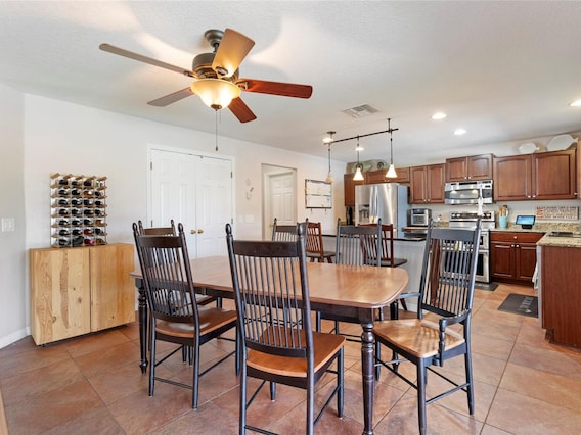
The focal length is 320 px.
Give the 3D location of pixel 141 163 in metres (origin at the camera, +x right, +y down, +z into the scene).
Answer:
(-1.80, -0.65, 3.95)

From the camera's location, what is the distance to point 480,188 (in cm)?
526

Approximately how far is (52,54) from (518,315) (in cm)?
492

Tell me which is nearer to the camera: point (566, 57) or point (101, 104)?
point (566, 57)

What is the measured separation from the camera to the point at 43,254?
114 inches

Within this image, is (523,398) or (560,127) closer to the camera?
(523,398)

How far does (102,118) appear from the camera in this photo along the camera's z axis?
3635 mm

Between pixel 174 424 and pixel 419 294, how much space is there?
1647 millimetres

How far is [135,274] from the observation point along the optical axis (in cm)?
230

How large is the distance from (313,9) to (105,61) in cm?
166

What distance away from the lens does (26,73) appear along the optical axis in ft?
8.81

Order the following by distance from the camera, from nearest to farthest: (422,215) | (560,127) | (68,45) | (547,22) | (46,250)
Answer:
(547,22) < (68,45) < (46,250) < (560,127) < (422,215)

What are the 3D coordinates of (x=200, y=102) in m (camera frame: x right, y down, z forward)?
(-0.93, -1.21, 3.37)

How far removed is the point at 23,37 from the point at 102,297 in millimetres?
2245

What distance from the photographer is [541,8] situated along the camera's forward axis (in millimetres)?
1751

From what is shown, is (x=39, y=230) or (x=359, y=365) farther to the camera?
(x=39, y=230)

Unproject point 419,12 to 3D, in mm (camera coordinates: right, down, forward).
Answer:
(751, -1187, 1814)

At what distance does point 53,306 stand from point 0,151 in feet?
4.75

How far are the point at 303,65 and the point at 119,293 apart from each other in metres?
2.83

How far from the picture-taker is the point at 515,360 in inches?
94.5

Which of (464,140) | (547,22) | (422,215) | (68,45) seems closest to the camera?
(547,22)

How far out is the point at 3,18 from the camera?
6.38 feet

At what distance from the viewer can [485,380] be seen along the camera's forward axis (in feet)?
7.03
